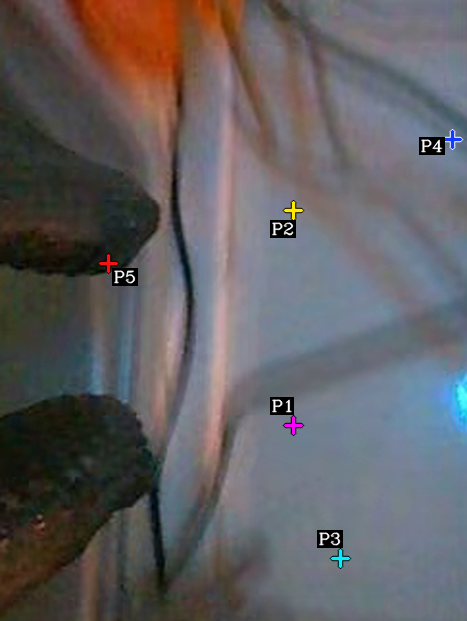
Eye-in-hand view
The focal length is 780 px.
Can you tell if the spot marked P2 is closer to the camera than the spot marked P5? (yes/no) No.
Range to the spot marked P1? 44.5 cm.
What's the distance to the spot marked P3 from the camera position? 41.9 cm.
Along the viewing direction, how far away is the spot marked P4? 45.7 cm.
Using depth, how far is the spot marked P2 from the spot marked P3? 20.6 cm.
